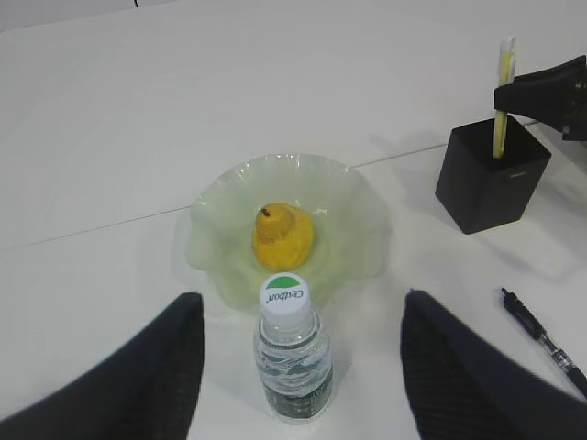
1. If a portrait-mode effect kept the foreground crisp and blurred the background, which of the bottle cap near <286, 304> or the lumpy yellow pear near <284, 228> would end up sharper?
The bottle cap.
2. Treating the picture as a map oriented with north at the top, which is further south: the bottle cap near <286, 304> or the lumpy yellow pear near <284, 228>?
The bottle cap.
